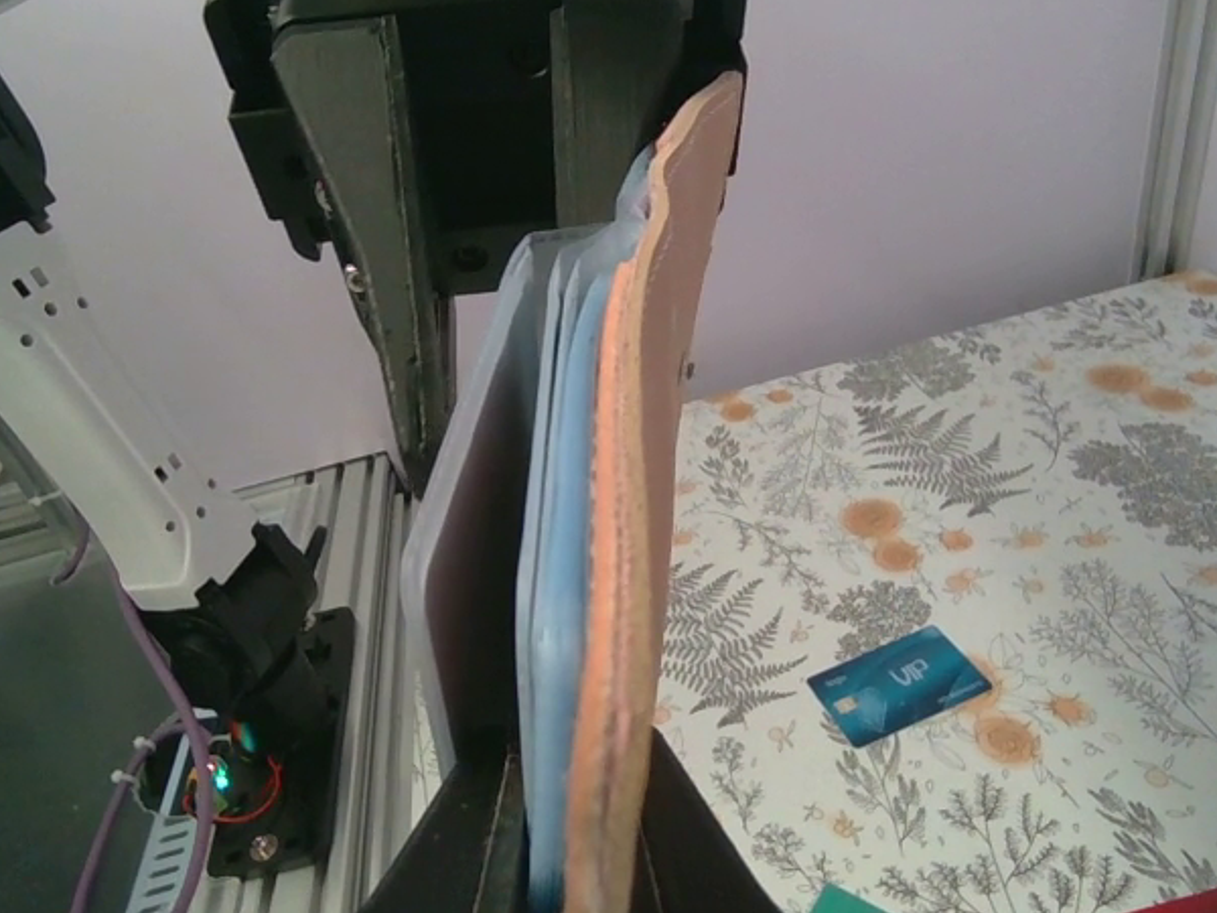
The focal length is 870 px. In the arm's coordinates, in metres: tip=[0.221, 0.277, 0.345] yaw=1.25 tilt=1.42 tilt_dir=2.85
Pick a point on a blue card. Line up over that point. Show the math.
Blue card: pixel (913, 678)
Going straight down, the gripper lands: below the image
Error right in the image ≈ 0.120 m
Error up in the image ≈ 0.281 m
Image right, in the arm's axes = (cos(yaw), sin(yaw)) = (cos(1.25), sin(1.25)) = (0.315, 0.949)
Image up, in the arm's axes = (-sin(yaw), cos(yaw)) = (-0.949, 0.315)
Move = error right × image right + error up × image up = 0.120 × (0.315, 0.949) + 0.281 × (-0.949, 0.315) = (-0.229, 0.202) m
Goal = tip + move = (0.221, 0.277) + (-0.229, 0.202) = (-0.008, 0.479) m
Length of the move = √((-0.229)² + 0.202²) = 0.305 m
Lined up already (within 0.02 m)? 0.305 ≥ 0.02, so no
